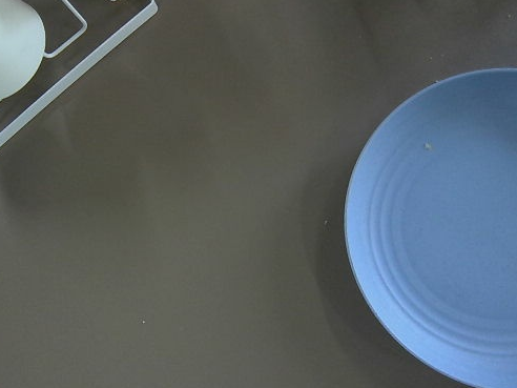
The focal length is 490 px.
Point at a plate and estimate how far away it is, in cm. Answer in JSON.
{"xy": [451, 202], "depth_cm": 36.6}
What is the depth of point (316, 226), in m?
0.380
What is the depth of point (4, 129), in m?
0.407
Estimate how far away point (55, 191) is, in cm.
40.9
